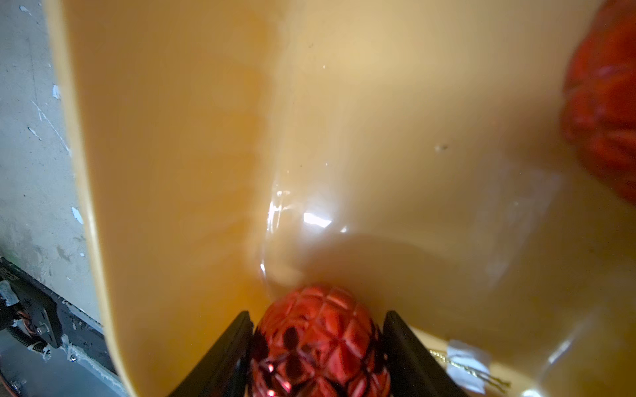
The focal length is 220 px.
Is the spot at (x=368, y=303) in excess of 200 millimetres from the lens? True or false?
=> false
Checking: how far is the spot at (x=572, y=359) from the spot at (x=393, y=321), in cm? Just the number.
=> 6.4
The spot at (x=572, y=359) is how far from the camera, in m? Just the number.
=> 0.078
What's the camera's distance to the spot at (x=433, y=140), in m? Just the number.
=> 0.078
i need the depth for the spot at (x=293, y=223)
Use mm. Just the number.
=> 110
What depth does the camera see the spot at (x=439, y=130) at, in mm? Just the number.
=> 77
